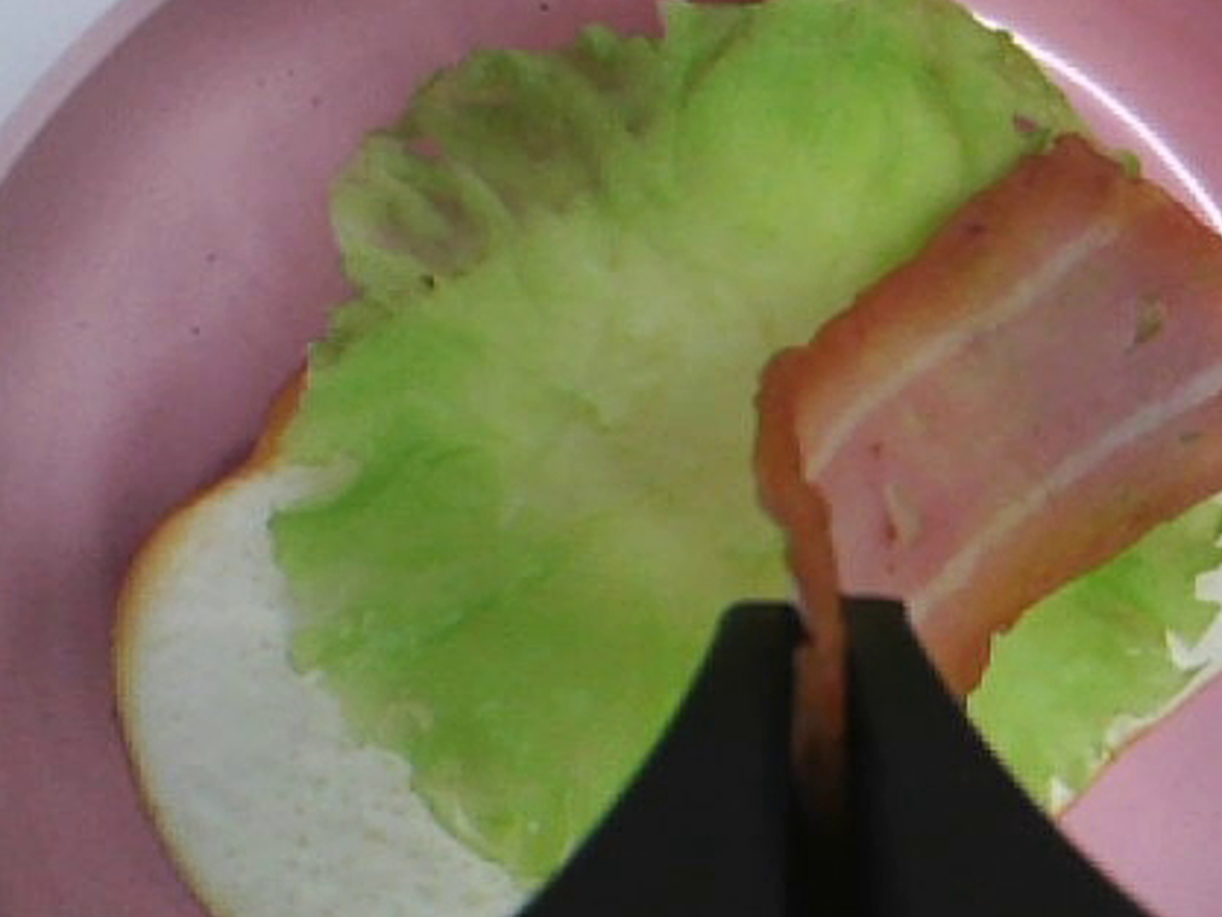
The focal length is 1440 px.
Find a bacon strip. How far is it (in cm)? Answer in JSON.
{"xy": [1079, 361], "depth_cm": 17.3}
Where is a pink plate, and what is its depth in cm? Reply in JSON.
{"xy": [127, 279], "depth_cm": 17.8}
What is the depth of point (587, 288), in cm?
17.5
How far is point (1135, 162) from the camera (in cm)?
19.2
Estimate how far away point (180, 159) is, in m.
0.178
